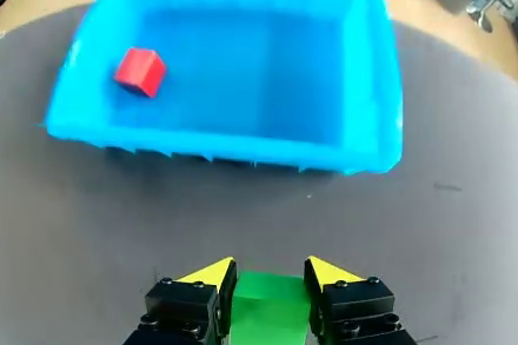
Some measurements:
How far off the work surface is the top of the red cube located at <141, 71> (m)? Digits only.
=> 0.034
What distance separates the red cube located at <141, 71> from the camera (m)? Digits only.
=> 0.161
